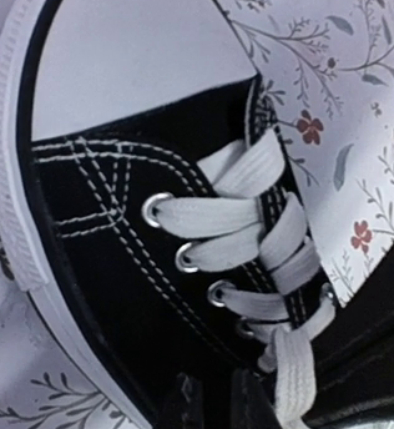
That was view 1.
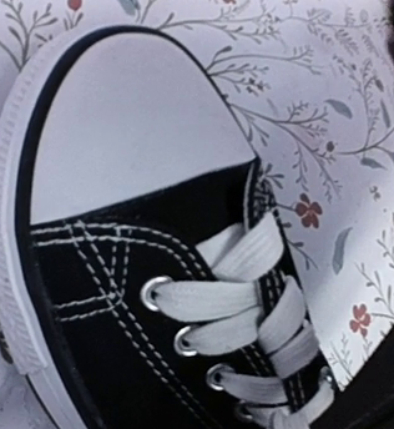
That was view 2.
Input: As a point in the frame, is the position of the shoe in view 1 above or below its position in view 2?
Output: Above.
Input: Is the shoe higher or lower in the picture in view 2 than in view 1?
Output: Lower.
